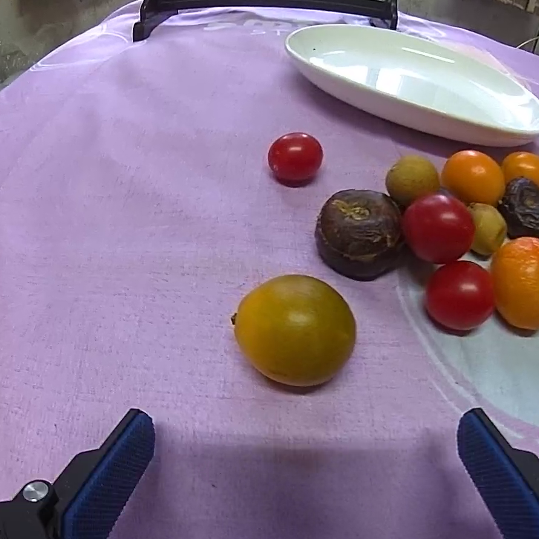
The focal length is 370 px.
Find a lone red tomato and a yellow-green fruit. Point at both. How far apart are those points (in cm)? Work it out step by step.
Lone red tomato: at (295, 156), depth: about 18.7 cm
Yellow-green fruit: at (293, 328), depth: about 11.5 cm
Gap across the image: about 8.8 cm
Depth gap = 18.7 - 11.5 = 7.2 cm
Straight-line distance = sqrt(gap across the image^2 + depth gap^2) = sqrt(8.8^2 + 7.2^2) = 11.4 cm
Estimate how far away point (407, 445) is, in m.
0.126
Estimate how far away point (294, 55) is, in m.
0.236
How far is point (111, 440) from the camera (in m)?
0.090
